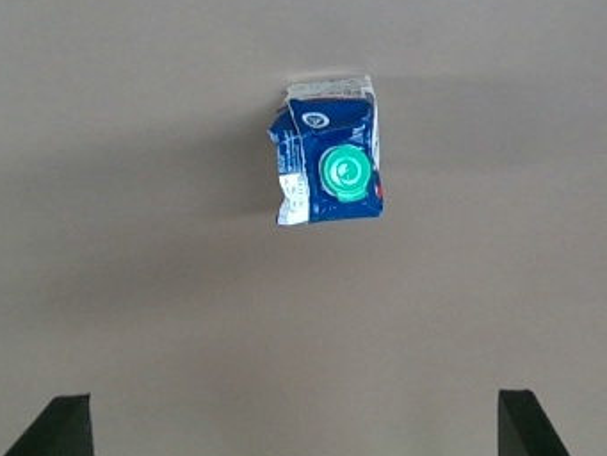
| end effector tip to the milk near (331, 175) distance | 27.4 cm. |
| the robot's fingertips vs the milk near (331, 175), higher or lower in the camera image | Lower. |
